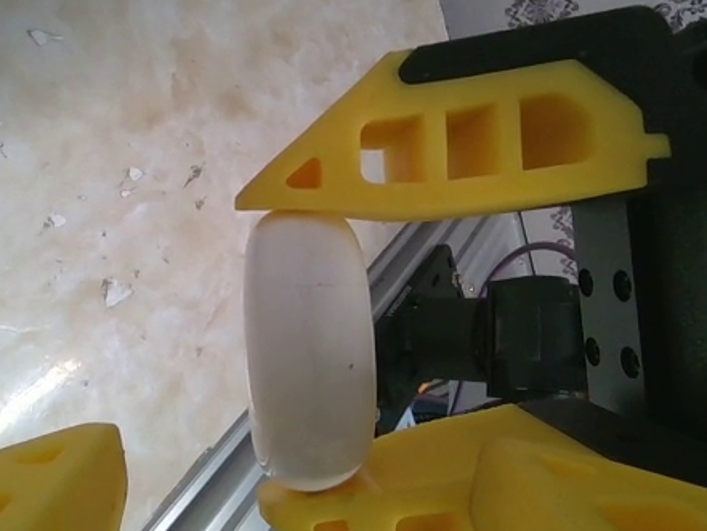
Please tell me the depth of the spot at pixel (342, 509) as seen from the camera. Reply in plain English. The camera is separated from the spot at pixel (342, 509) by 10.3 cm.
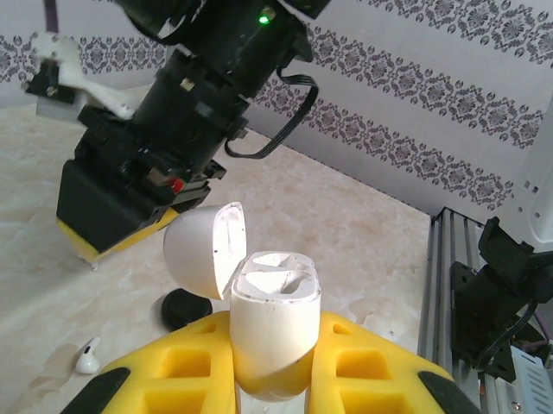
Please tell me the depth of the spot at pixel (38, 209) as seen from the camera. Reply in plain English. The camera is separated from the spot at pixel (38, 209) by 39.2 cm.
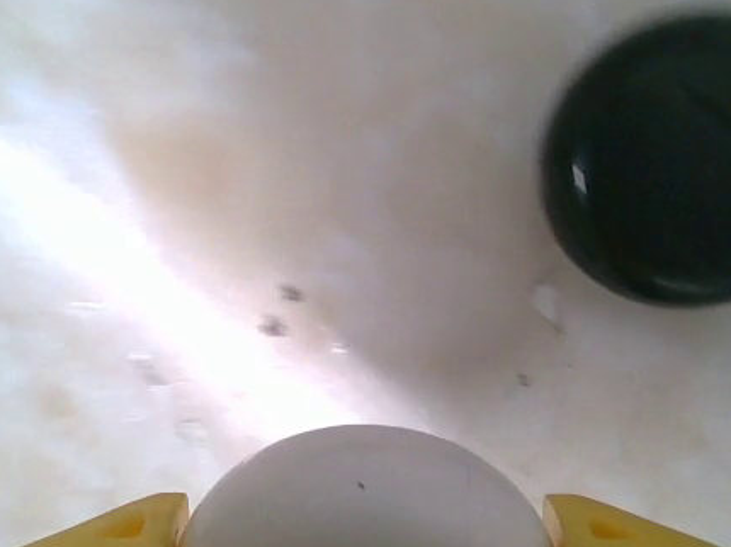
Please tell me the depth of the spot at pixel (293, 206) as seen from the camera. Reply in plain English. The camera is separated from the spot at pixel (293, 206) by 13.4 cm.
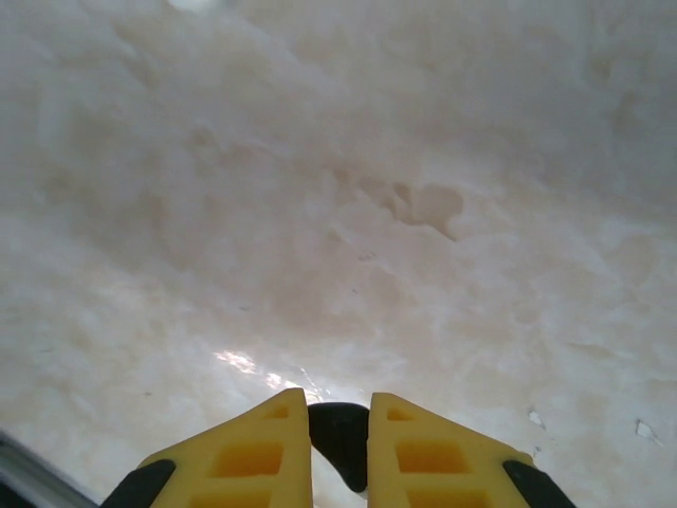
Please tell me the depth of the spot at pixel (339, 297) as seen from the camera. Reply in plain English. The camera is separated from the spot at pixel (339, 297) by 24.7 cm.
